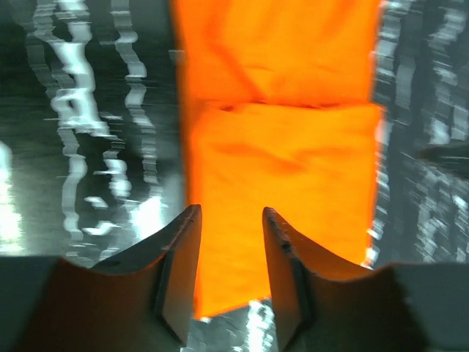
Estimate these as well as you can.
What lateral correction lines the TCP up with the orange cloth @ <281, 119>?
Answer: Maybe 4.1 centimetres right.
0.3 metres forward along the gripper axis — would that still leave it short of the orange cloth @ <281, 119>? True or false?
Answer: false
